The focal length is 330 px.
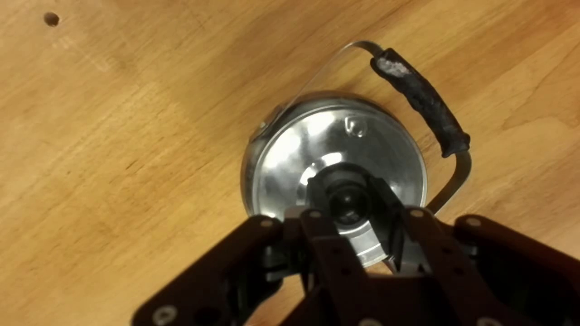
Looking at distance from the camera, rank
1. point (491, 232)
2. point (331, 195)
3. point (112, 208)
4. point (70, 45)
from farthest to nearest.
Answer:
point (112, 208) → point (70, 45) → point (331, 195) → point (491, 232)

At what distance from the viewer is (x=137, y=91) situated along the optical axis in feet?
0.793

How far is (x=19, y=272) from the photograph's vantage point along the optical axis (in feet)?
0.895

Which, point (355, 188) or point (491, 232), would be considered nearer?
point (491, 232)

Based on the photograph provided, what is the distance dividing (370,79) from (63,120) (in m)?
0.228

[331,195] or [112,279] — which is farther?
[112,279]

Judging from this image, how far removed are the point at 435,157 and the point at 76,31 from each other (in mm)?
279

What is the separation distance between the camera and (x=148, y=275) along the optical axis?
10.98 inches

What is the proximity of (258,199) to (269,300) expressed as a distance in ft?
0.482

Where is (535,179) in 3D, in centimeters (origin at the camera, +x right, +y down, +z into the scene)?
(20.0, 1.2, 27.2)

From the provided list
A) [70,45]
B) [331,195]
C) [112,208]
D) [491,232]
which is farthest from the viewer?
[112,208]

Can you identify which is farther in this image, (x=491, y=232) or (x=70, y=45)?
(x=70, y=45)

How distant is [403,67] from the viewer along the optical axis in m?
0.182

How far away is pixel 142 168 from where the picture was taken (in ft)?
0.839

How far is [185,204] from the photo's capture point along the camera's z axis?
0.265 metres

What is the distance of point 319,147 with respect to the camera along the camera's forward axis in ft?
0.575

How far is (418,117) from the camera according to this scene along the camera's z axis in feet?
0.839

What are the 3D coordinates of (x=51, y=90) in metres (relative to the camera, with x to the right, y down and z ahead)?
(-0.172, -0.053, 0.239)

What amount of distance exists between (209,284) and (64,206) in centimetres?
23.2

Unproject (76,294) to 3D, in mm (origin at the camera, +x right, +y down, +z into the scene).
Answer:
(-181, 110, 280)

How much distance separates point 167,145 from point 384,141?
16.1cm

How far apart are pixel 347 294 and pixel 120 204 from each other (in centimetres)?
23.7

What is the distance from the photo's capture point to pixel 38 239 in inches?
10.50
